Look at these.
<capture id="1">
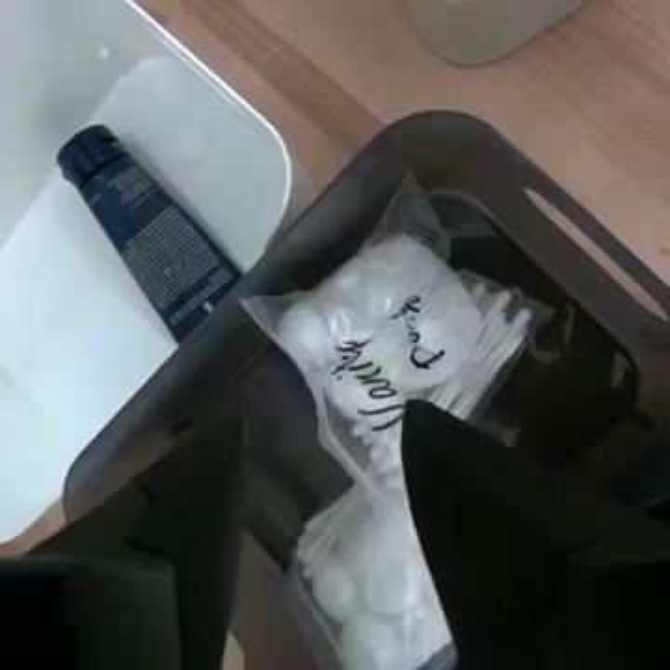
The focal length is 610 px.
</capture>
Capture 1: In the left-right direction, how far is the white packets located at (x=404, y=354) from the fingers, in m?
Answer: right 0.029 meters
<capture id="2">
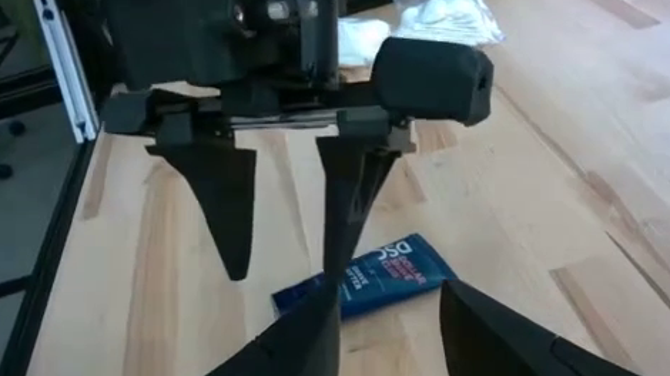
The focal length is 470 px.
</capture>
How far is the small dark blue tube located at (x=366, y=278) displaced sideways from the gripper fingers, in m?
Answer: left 0.005 meters
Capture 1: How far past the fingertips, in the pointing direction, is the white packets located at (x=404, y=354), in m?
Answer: 0.080 meters
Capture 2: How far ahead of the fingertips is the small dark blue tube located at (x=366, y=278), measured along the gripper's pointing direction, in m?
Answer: 0.139 meters
